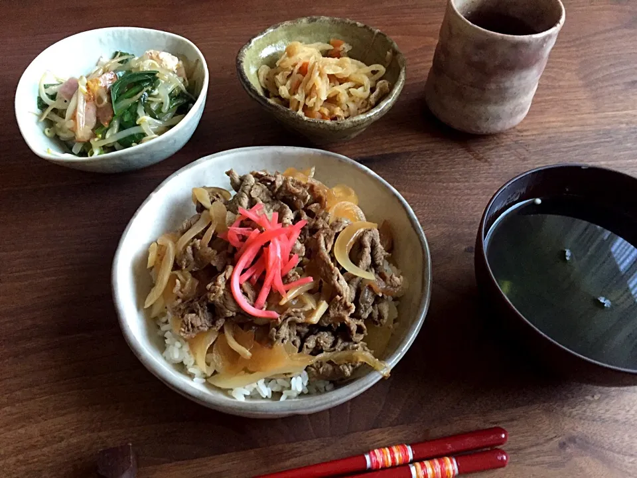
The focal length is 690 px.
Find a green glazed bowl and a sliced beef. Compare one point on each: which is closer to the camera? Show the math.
Green glazed bowl: at (322, 32), depth ≈ 48.3 cm
Sliced beef: at (328, 264), depth ≈ 36.2 cm
Depths: 36.2 < 48.3
Answer: sliced beef
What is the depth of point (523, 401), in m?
0.36
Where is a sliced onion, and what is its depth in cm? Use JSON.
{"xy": [253, 376], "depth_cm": 34.3}
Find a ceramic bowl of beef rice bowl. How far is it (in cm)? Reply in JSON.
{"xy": [271, 279], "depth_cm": 35.5}
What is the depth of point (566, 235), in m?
0.39
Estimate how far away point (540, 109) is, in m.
0.50
